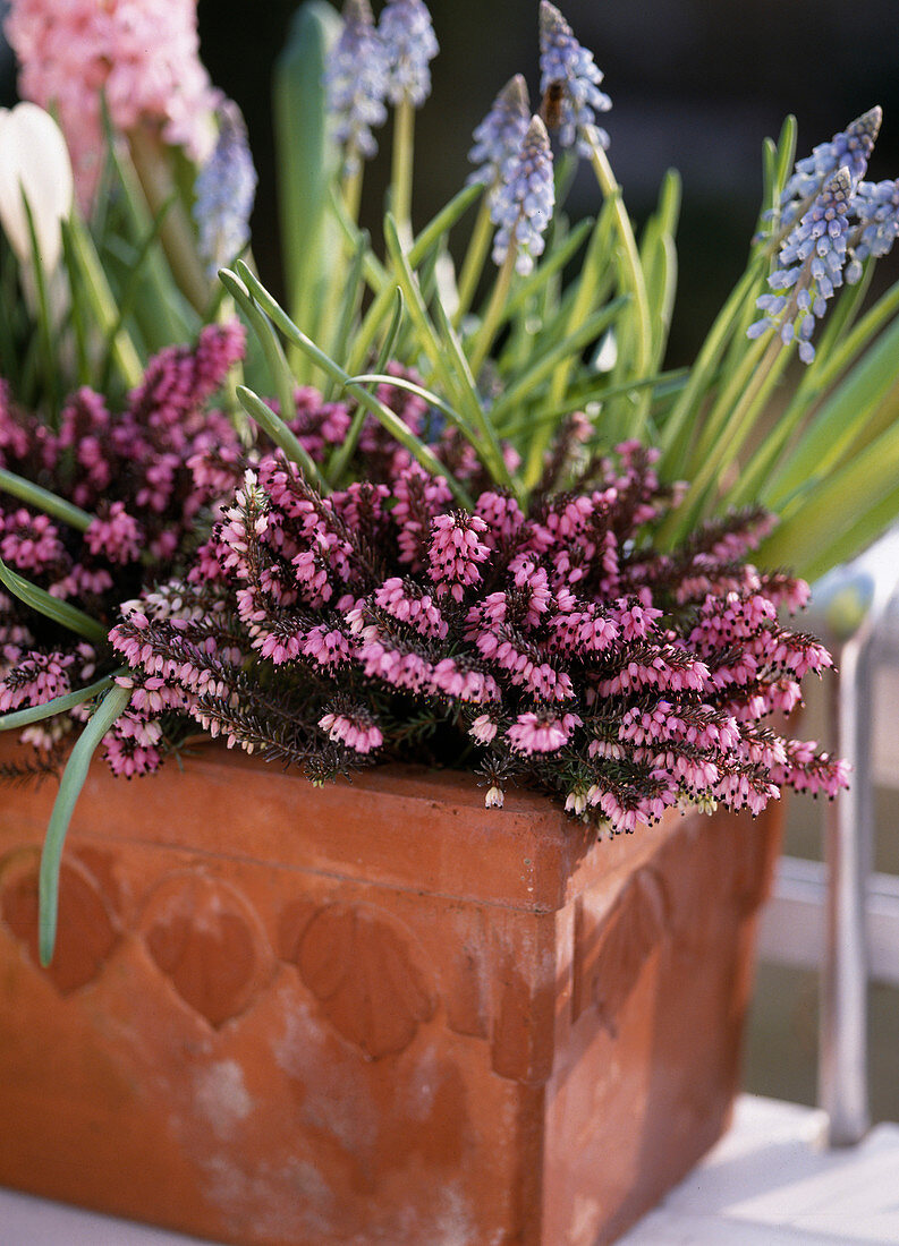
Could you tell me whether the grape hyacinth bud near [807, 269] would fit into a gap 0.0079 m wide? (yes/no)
no
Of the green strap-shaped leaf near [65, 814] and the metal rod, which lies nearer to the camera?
the green strap-shaped leaf
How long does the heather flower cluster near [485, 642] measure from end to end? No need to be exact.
0.20 m
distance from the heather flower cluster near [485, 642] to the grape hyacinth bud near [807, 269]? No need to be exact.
0.15 m
